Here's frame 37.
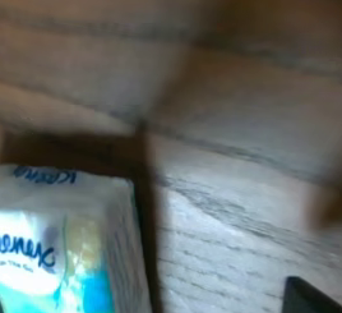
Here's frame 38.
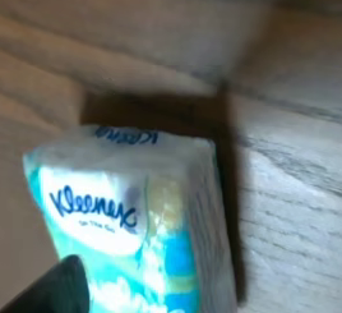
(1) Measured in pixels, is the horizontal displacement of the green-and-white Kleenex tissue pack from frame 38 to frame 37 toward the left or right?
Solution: left
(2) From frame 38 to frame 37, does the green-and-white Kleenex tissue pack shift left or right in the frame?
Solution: left
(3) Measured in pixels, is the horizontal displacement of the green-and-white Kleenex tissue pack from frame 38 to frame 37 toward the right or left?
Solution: left
